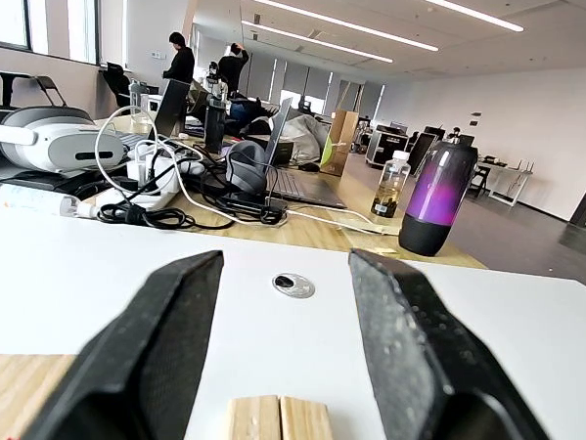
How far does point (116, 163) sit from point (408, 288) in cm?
66.4

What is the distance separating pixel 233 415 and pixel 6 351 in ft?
0.612

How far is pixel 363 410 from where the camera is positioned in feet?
0.786

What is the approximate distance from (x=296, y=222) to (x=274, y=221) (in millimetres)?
61

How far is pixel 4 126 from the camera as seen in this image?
480 mm

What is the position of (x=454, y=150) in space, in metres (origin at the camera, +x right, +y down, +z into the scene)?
(0.293, -0.126, 0.556)

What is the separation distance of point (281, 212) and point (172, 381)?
57.4 cm

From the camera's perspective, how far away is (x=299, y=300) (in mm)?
363

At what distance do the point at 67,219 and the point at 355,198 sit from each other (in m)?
0.740

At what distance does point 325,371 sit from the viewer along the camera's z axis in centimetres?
26.9

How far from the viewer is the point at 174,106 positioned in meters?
1.024

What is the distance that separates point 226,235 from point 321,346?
0.926 feet

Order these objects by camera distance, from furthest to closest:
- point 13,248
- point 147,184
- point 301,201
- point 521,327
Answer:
1. point 301,201
2. point 147,184
3. point 521,327
4. point 13,248

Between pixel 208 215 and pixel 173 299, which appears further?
pixel 208 215

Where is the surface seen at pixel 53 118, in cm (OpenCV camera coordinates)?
(-41.4, -17.5, 51.6)

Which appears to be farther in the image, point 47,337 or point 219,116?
point 219,116

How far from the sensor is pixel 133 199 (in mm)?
498

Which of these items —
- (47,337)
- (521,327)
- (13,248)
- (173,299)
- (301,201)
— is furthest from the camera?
(301,201)

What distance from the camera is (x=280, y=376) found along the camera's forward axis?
25.3cm

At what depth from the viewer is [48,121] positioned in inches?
19.94

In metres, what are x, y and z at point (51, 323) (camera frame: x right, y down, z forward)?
(-0.213, 0.091, 0.252)

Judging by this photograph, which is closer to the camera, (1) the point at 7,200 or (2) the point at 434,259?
(1) the point at 7,200

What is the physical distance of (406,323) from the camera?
6.2cm
